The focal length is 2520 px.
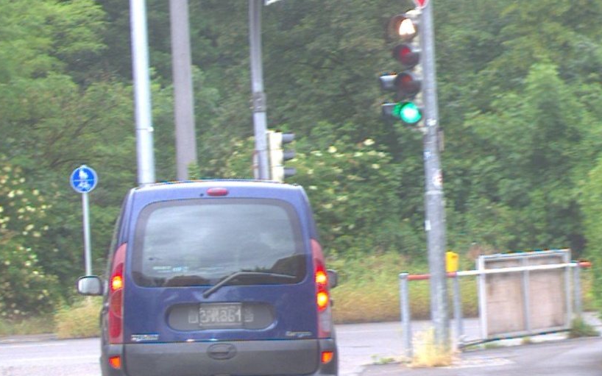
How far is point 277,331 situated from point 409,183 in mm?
32977

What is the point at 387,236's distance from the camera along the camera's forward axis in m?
49.8

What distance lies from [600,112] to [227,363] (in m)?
31.6

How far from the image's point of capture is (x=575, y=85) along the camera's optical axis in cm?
4645

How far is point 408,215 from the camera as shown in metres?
49.8

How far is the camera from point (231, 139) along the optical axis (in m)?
53.8

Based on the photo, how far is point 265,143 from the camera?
49737 millimetres

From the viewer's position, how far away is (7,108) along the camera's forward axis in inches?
1878

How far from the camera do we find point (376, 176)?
4989 centimetres

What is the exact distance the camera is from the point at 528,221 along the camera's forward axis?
47.8m

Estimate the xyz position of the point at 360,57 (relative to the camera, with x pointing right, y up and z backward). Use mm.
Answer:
(1274, 2753, -53476)

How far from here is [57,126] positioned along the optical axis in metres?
51.5

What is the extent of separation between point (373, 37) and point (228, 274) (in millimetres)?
34487

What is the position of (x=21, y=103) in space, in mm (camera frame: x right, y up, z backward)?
(-5593, 1680, -50726)

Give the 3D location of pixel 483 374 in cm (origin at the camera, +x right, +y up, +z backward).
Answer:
(170, -173, -2341)

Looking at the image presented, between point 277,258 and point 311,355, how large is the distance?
2.27 feet
